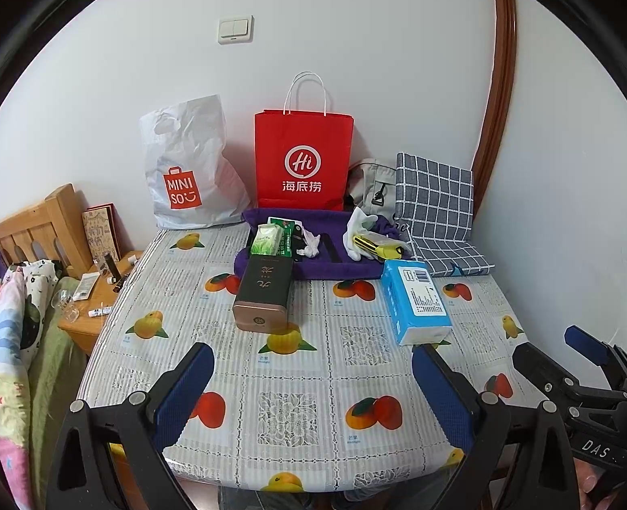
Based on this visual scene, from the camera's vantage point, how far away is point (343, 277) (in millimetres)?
478

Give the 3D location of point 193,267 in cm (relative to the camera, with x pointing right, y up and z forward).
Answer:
(-25.3, -2.4, 48.0)

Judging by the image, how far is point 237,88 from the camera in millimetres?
531

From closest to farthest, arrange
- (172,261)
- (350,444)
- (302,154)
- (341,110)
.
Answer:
1. (350,444)
2. (172,261)
3. (302,154)
4. (341,110)

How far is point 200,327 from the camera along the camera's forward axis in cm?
37.0

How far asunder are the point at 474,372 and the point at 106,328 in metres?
0.68

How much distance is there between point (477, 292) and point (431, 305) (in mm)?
231

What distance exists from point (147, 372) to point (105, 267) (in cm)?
60.3

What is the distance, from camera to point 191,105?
1.230 feet

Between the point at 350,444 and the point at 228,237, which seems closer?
the point at 350,444

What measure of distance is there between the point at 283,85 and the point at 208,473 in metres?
0.80

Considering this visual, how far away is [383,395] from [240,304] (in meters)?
0.25

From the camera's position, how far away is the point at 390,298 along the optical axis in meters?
0.43

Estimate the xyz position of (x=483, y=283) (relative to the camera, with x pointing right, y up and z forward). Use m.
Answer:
(0.437, -0.063, 0.526)

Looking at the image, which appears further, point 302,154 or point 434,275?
point 302,154

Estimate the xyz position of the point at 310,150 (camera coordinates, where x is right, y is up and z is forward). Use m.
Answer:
(-0.006, 0.248, 0.553)

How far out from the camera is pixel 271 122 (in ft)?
1.65

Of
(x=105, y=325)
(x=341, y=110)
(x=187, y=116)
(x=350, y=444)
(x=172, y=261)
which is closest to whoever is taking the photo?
(x=350, y=444)

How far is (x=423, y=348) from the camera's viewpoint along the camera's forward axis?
10.0cm

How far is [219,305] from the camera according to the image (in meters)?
0.41

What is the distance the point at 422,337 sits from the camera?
0.36m

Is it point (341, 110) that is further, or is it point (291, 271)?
point (341, 110)

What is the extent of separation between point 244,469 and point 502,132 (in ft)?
3.44
